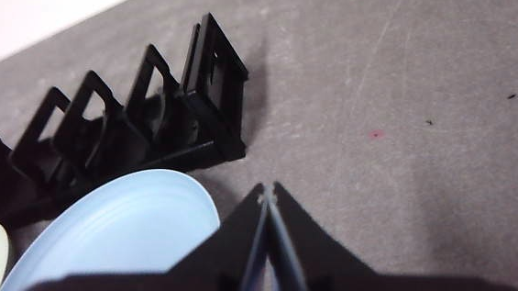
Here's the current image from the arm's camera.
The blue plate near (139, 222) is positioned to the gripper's left.
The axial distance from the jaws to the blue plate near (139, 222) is 17 centimetres.
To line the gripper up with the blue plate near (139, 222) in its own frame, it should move 10 centimetres left and 13 centimetres down.
